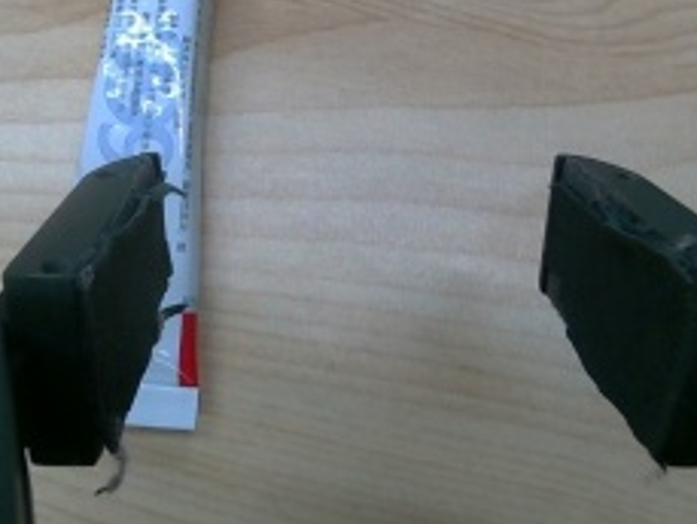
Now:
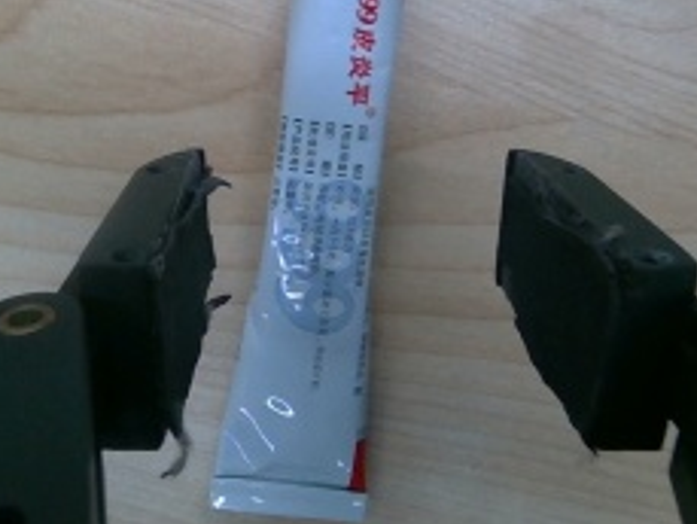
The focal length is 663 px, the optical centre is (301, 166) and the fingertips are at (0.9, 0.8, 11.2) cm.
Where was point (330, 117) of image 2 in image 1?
out of view
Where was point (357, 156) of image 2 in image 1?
[173, 8]
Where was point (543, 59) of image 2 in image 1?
out of view
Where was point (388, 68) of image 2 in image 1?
out of view
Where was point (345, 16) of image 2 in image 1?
out of view
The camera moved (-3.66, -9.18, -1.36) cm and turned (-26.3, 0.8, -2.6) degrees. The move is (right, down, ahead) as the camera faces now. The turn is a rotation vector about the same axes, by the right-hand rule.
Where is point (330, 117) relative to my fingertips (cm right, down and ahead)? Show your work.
Same point in image 1: out of view, so can't triangulate
Depth by eye ~ 12.2 cm
Right of the camera = (x - centre x) * depth / focal length = (330 - 301) * 12.2 / 663 = 0.5 cm
Down from the camera = (y - centre y) * depth / focal length = (117 - 166) * 12.2 / 663 = -0.9 cm
From the fingertips = (right, down, depth) - fingertips = (0.5, -0.9, 12.2) - (0.9, 0.8, 11.2) = (-0.4, -1.7, 1.0) cm
Between the fingers? maybe
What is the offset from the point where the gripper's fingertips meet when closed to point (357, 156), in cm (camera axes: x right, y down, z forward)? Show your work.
Same point in image 1: (173, 8)
Lens distortion: small
Corrected for the turn = (173, 8) rotated by (26.3, -0.8, 2.6) degrees = (145, -394)
Parallax in y = -394 - 156 = -550 px
Pixels from centre = -394 - 166 = -560 px
Depth = (focal length * move down - pixels from centre * move ahead) / parallax = (663 * (-9.18) - (-560) * (-1.36)) / (-550) = (-6086.34 - 761.6) / (-550) = -6847.94 / (-550) = 12.5 cm
Right of the camera = (x - centre x) * depth / focal length = (357 - 301) * 12.5 / 663 = 1.1 cm
Down from the camera = (y - centre y) * depth / focal length = (156 - 166) * 12.5 / 663 = -0.2 cm
From the fingertips = (right, down, depth) - fingertips = (1.1, -0.2, 12.5) - (0.9, 0.8, 11.2) = (0.2, -1.0, 1.3) cm
Between the fingers? no
